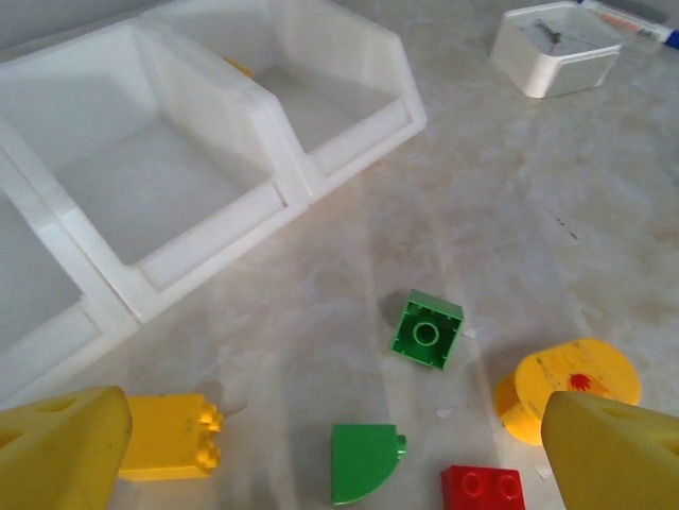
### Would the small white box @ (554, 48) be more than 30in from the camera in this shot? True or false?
False.

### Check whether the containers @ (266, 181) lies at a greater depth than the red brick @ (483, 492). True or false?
True.

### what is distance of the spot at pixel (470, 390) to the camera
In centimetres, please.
22.9

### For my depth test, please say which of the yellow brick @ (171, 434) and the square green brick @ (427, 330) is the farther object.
square green brick

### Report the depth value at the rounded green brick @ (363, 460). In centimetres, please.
18.0

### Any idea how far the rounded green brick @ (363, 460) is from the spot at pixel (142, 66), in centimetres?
30.5

